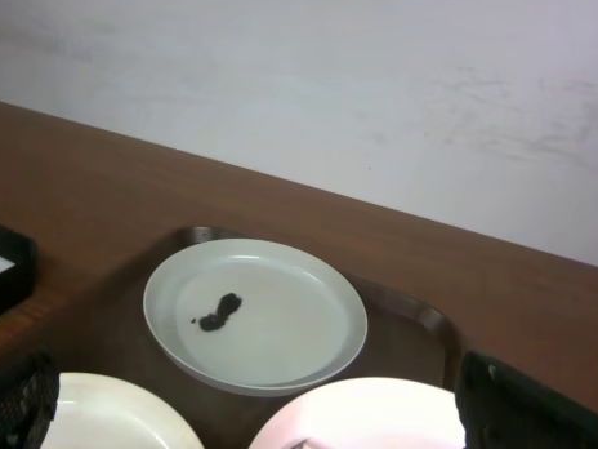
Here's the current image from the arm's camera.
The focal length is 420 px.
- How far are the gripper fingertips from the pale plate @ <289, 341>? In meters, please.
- 0.263 m
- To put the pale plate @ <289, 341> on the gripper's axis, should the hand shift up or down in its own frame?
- down
